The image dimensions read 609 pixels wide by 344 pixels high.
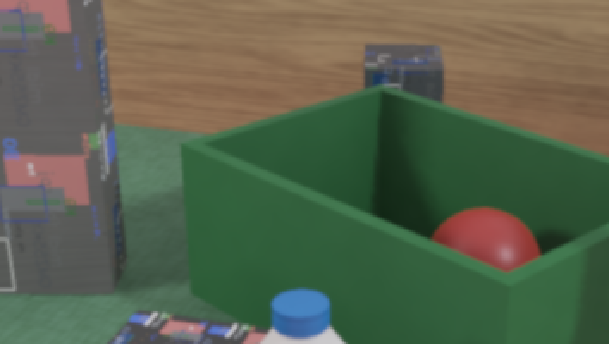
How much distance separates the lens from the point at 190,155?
813mm

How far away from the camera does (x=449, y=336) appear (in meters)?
0.66

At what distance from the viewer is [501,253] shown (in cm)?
75.8

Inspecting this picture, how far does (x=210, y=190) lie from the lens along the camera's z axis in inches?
31.69

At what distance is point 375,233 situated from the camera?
68.2 centimetres

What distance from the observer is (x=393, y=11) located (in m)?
1.21

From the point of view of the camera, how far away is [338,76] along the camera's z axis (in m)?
1.26

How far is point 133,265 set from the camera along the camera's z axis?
910 mm

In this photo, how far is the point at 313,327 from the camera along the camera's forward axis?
59.2 cm
